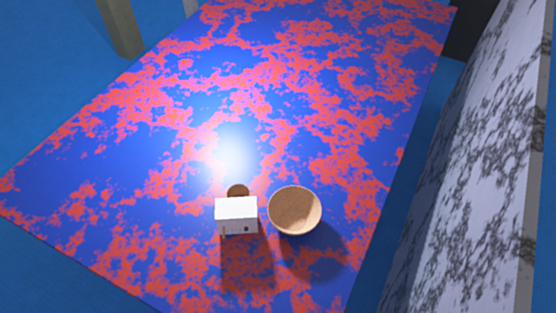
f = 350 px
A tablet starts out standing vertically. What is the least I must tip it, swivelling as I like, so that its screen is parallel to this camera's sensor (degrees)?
53

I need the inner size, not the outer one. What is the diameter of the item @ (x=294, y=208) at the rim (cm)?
14.8

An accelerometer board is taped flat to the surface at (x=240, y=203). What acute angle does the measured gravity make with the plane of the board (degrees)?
90

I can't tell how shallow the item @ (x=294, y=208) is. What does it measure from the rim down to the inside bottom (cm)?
6.3

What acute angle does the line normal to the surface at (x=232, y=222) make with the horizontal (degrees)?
2

